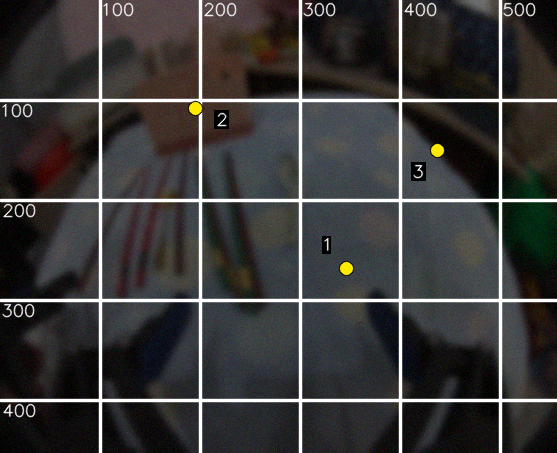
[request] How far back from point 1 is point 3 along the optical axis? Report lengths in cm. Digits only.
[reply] 35.2
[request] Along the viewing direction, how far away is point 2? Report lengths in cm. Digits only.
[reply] 27.6
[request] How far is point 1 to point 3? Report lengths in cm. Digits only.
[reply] 65.3
